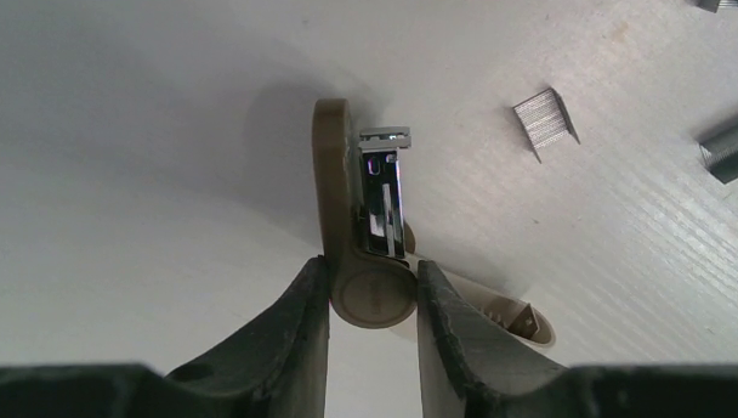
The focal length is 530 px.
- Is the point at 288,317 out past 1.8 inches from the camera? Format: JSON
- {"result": true}
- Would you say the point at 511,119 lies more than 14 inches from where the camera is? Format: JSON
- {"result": false}
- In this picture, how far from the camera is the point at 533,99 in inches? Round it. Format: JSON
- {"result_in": 6}
